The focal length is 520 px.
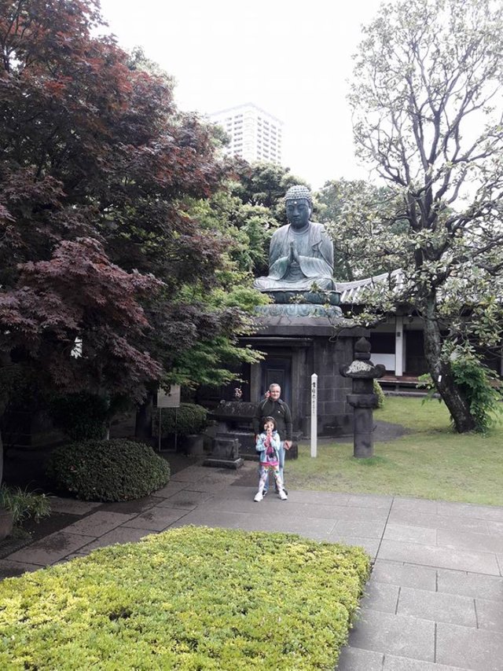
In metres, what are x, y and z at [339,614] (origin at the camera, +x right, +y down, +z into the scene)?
(0.63, 2.01, 3.77)

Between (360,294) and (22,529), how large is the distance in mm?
9124

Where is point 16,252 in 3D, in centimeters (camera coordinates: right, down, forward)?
(-256, -91, 571)

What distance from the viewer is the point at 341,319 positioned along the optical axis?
12961 mm

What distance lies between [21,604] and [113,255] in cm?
445

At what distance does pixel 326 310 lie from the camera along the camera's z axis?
43.3 ft

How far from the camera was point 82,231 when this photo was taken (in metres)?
5.91

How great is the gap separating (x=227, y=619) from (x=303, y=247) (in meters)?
12.2

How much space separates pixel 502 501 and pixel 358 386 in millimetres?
3775

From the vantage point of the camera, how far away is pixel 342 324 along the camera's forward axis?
12641mm

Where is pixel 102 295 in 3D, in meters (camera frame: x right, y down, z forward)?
(-1.43, -0.38, 5.02)

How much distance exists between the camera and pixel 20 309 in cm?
484

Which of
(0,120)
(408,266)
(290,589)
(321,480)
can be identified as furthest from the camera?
(408,266)

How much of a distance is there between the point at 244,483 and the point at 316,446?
2.69 metres

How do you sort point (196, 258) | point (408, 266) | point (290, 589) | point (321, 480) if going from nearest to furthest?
point (290, 589), point (196, 258), point (321, 480), point (408, 266)

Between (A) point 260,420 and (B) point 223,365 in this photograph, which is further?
(B) point 223,365

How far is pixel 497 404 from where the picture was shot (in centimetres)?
1363

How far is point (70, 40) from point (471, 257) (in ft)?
28.8

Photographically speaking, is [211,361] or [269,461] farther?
[211,361]

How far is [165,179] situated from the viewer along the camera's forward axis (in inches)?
263

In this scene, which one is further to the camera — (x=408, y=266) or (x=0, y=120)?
(x=408, y=266)

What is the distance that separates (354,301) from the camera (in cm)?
1480

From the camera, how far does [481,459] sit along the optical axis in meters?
10.6
